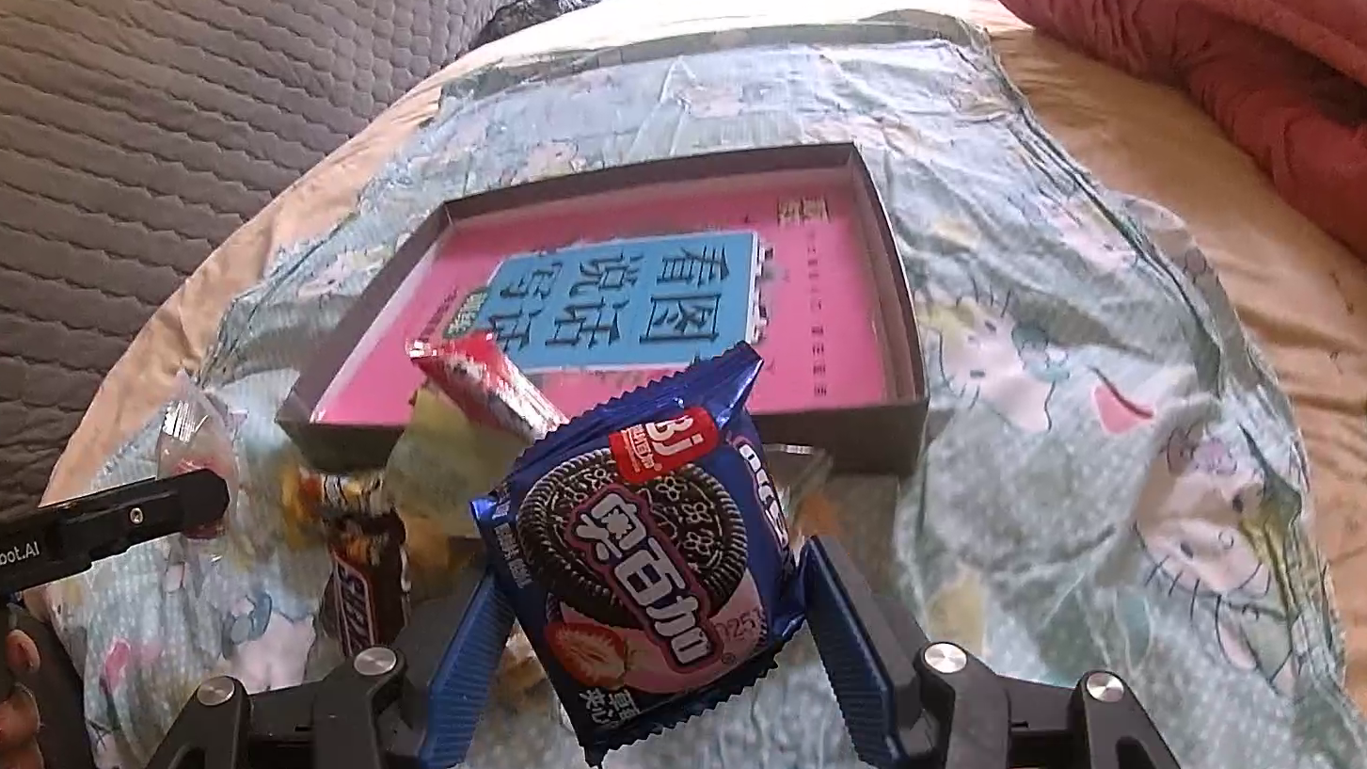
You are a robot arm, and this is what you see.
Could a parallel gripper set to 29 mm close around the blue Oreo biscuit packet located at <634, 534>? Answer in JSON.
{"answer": false}
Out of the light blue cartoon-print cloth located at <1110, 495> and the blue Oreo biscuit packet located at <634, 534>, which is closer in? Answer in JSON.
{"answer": "blue Oreo biscuit packet"}
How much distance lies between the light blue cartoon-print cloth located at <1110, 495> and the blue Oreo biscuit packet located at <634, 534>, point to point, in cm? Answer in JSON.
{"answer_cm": 17.3}
